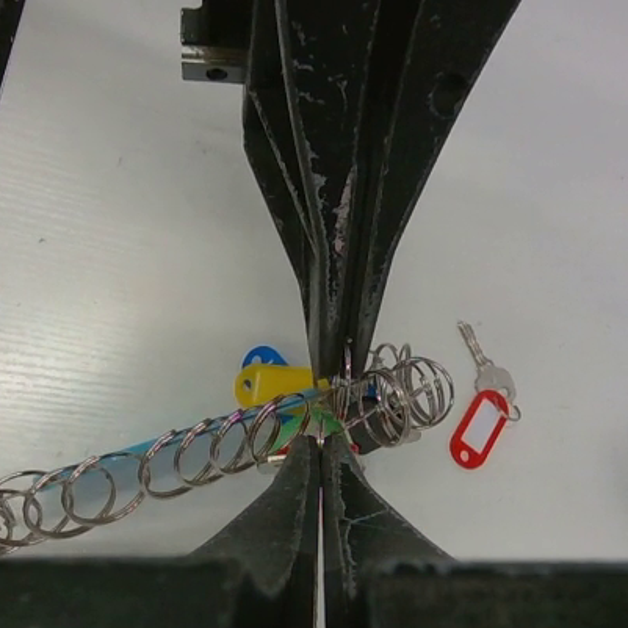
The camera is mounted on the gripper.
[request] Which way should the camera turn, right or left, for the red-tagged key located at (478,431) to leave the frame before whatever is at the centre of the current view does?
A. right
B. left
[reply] B
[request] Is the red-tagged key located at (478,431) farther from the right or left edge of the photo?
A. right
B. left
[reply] B
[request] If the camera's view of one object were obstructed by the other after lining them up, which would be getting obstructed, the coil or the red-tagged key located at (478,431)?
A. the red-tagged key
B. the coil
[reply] A
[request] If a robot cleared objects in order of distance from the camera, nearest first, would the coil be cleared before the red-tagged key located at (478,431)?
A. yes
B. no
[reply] A
